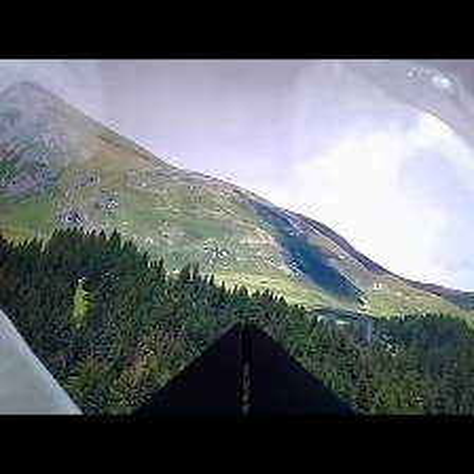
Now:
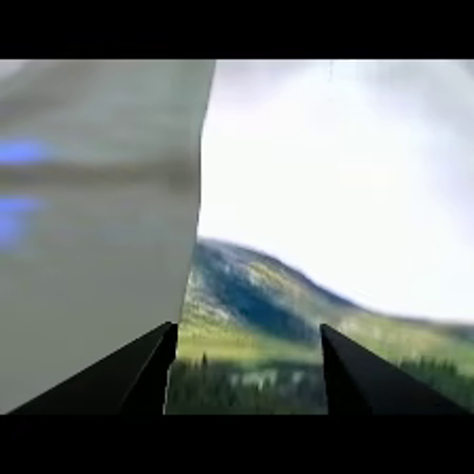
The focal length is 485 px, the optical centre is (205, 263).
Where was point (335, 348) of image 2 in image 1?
on the gripper
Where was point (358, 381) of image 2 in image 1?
on the gripper
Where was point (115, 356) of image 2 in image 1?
on the gripper
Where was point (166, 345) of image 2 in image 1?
on the gripper
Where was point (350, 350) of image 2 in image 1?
on the gripper
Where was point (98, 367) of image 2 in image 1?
on the gripper
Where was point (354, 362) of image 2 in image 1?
on the gripper
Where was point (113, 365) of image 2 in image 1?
on the gripper
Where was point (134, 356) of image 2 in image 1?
on the gripper
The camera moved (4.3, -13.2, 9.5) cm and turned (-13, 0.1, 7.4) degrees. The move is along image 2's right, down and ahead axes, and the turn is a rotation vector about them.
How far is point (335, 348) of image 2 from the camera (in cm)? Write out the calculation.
Same point in image 1: it moves with the camera, so can't triangulate
Depth by eye ≈ 14.3 cm
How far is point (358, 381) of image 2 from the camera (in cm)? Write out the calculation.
Same point in image 1: it moves with the camera, so can't triangulate
Depth by eye ≈ 12.4 cm
